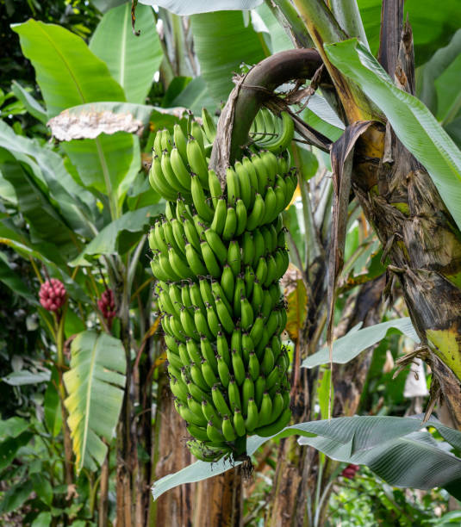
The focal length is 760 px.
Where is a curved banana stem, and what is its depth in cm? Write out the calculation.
Location: (255, 99)
Edge pixels: (210, 167), (299, 49)
Apparent span = sqrt((299 - 210)^2 + (167 - 49)^2) = 148 px
Actual span ≈ 39.1 cm
Distance from the camera = focal length * actual span / apparent span = 760 * 39.1 / 148 = 200.8 cm
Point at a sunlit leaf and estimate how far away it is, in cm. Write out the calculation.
Location: (93, 394)
Edge pixels: (88, 467), (100, 334)
Apparent span = sqrt((100 - 88)^2 + (467 - 334)^2) = 134 px
Actual span ≈ 57.1 cm
Distance from the camera = focal length * actual span / apparent span = 760 * 57.1 / 134 = 323.9 cm
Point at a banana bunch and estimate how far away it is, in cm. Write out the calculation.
Location: (223, 290)
Edge pixels: (205, 114), (233, 458)
Apparent span = sqrt((233 - 205)^2 + (458 - 114)^2) = 345 px
Actual span ≈ 92.7 cm
Distance from the camera = focal length * actual span / apparent span = 760 * 92.7 / 345 = 204.2 cm
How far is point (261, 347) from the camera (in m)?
2.05
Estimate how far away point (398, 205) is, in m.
2.01
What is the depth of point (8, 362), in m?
4.46
